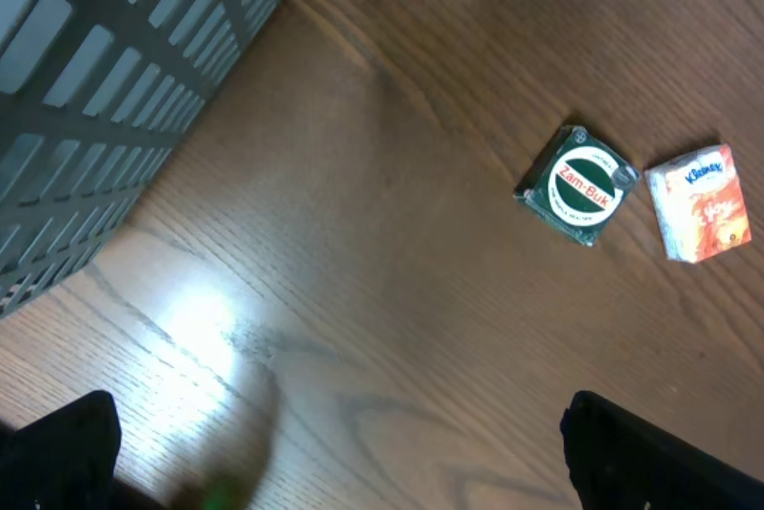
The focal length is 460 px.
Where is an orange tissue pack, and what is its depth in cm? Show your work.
Position in the image: (702, 202)
Edge pixels: (686, 153), (713, 256)
Apparent size = sqrt((713 - 686)**2 + (256 - 153)**2) = 106 px
Physical size ~ 7.8 cm
Depth = focal length * physical size / apparent size = 460 * 7.8 / 106 = 33.8 cm
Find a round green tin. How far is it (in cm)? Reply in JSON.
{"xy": [575, 186], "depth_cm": 32.6}
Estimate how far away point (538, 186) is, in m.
0.326
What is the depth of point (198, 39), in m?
0.204
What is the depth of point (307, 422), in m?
0.369
